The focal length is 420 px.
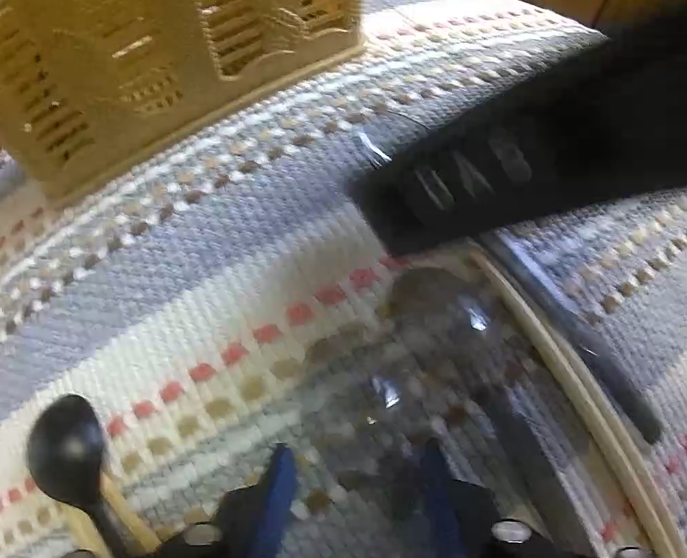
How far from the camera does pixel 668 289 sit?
13.1cm

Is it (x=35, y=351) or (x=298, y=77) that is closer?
(x=35, y=351)

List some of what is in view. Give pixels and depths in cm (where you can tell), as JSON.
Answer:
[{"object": "dark knife", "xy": [584, 333], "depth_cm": 12.2}, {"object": "cream chopstick", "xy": [578, 377], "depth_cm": 11.6}, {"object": "clear plastic spoon", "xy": [453, 333]}, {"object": "tan slotted utensil caddy", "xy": [133, 25], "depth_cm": 11.9}, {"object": "black spoon", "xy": [68, 452], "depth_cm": 10.4}, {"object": "striped woven mat", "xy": [235, 281], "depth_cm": 13.5}]

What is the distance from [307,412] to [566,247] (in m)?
0.107

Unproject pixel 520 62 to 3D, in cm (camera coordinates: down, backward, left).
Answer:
(-11.8, -18.7, -8.9)

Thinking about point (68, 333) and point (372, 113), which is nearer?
point (68, 333)

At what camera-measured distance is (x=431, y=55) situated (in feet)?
0.611

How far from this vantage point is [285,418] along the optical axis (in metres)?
0.116

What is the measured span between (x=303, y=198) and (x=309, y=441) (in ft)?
0.272

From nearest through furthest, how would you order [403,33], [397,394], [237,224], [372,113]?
[397,394] → [237,224] → [372,113] → [403,33]

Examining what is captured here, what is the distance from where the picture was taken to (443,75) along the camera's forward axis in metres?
0.179

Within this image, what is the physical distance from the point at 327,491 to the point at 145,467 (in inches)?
2.27

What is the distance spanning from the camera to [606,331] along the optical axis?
0.407ft

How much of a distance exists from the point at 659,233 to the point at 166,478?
0.683ft

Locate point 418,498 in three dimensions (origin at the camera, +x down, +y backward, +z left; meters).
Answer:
(0.061, -0.105, -0.021)

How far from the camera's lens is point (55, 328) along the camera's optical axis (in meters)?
0.131

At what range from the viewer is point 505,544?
6.4 cm

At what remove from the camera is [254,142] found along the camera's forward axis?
162 millimetres
